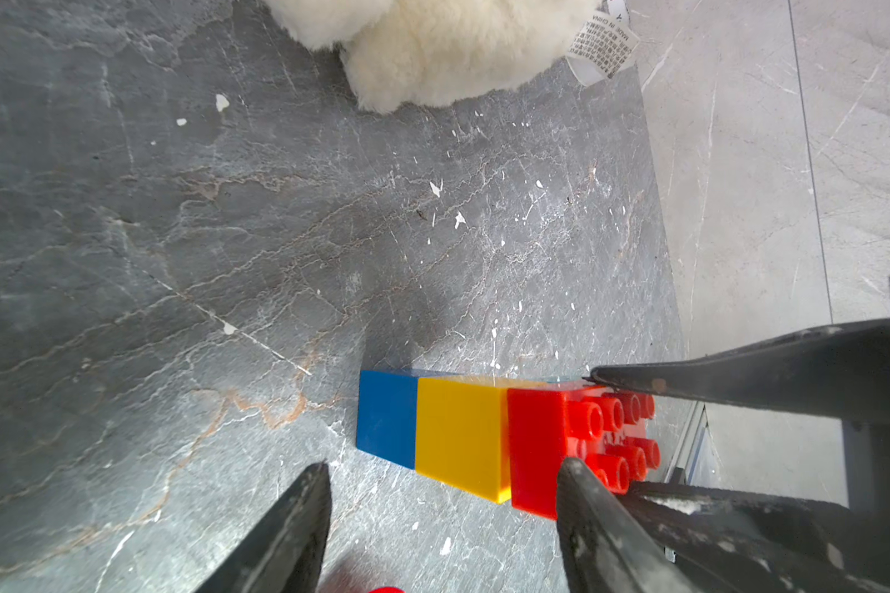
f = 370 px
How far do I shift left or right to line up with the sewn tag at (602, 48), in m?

Right 0.080 m

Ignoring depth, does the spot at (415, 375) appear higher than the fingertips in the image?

Yes

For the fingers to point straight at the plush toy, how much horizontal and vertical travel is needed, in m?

Right 0.001 m; up 0.104 m

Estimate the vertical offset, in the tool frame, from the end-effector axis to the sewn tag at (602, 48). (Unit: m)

Up 0.099 m

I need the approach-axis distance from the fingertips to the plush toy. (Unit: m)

Roughly 0.131 m

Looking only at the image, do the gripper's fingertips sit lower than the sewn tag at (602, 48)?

Yes

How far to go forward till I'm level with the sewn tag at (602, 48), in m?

Roughly 0.154 m

